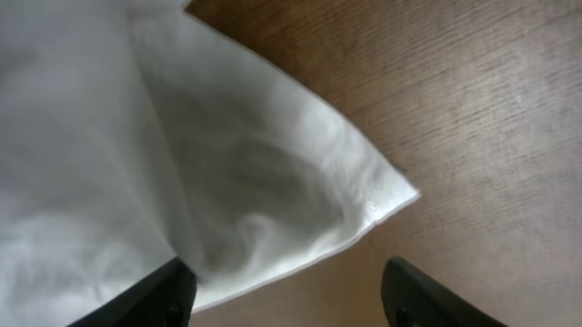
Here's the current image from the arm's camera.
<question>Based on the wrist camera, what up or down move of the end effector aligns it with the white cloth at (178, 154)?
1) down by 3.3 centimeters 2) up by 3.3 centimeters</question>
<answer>2</answer>
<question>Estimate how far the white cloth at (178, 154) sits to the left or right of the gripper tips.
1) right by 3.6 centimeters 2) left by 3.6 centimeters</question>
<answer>2</answer>
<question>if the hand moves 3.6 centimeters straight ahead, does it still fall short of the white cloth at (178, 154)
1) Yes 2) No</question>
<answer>2</answer>
